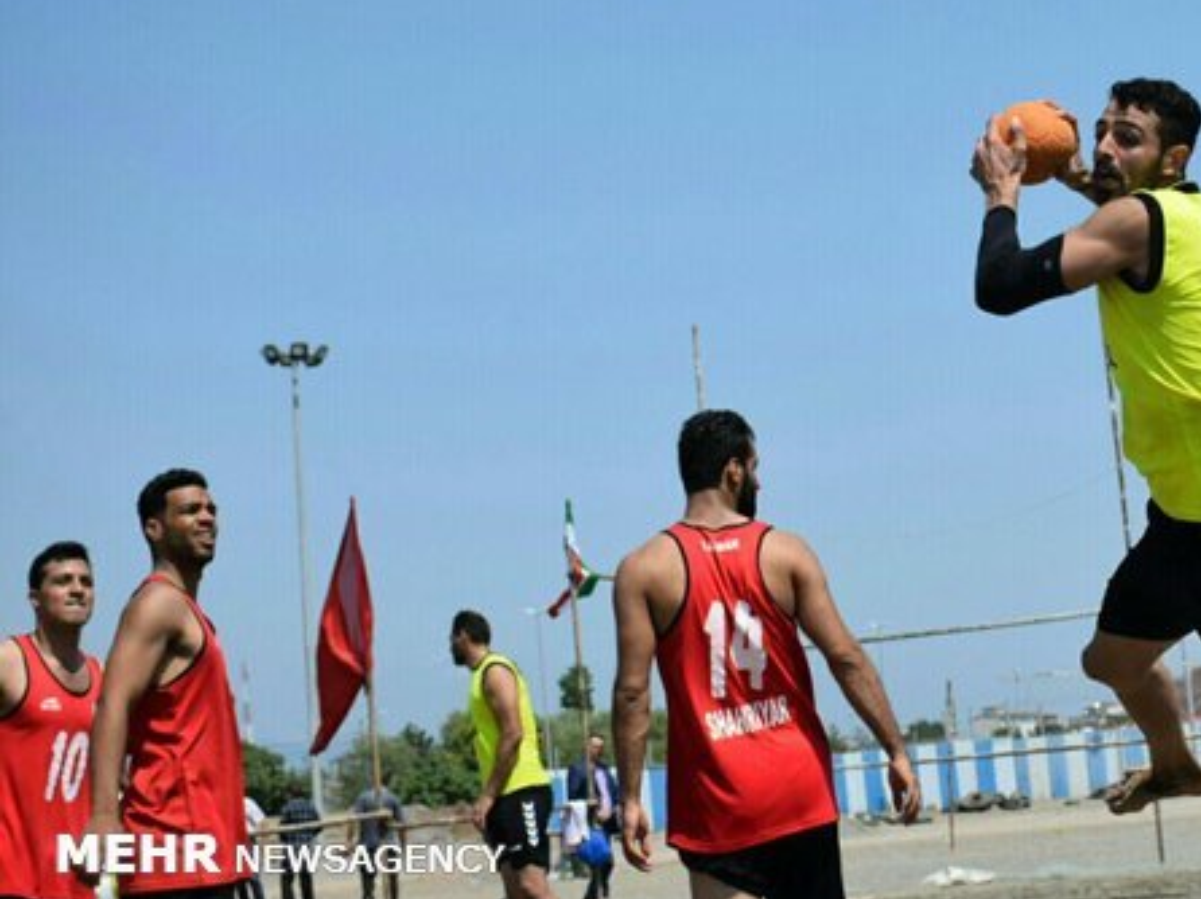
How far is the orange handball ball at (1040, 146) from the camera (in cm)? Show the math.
Endpoints: (993, 132), (1079, 132)
Actual size ≈ 24.6 cm
Apparent size = 1079 - 993 = 86 px
Focal length ≈ 2030 px
Distance from the camera = focal length × actual size / apparent size = 2030 × 24.6 / 86 = 580.7 cm
